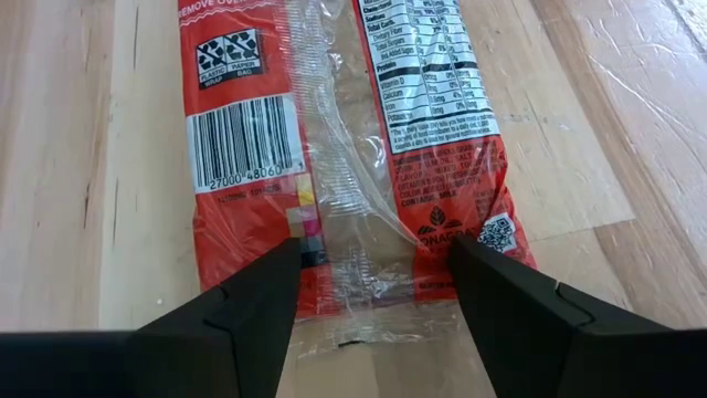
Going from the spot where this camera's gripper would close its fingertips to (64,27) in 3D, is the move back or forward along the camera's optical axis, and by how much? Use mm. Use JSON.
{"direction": "forward", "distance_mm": 22}

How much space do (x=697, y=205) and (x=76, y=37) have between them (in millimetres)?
202

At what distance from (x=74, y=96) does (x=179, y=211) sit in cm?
6.1

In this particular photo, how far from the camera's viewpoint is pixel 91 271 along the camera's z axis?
4.12 inches

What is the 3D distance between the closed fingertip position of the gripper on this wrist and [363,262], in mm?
20

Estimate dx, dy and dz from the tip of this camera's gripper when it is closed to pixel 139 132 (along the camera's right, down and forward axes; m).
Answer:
(-0.080, -0.039, 0.006)

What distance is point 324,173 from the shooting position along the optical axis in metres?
0.093

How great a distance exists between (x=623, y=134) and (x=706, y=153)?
2.0cm

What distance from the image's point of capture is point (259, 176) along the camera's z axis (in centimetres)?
9.3

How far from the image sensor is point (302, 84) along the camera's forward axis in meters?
0.100

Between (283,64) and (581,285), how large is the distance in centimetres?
9.8

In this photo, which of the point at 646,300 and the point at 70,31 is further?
the point at 70,31

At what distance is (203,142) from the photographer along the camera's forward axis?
97mm

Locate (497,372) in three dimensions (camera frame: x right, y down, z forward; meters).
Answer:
(0.030, 0.036, 0.074)

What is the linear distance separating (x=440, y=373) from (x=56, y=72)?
0.518ft

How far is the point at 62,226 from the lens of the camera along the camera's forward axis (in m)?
0.110

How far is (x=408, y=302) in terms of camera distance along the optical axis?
0.302ft

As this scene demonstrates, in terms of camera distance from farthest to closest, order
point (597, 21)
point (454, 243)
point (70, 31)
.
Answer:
point (70, 31) > point (597, 21) > point (454, 243)

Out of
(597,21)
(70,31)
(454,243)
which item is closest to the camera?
(454,243)

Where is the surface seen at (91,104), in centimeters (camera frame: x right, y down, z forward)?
(-8.9, -3.1, 12.0)

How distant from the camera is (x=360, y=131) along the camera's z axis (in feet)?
0.315

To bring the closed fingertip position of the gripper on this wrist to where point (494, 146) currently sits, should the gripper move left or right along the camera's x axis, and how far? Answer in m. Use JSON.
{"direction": "right", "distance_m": 0.025}

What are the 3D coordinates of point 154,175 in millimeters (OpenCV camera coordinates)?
(-62, -7, 111)

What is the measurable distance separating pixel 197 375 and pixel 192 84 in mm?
84

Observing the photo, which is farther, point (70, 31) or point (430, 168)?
point (70, 31)

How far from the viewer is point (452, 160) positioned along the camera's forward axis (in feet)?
0.298

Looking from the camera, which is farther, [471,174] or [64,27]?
[64,27]
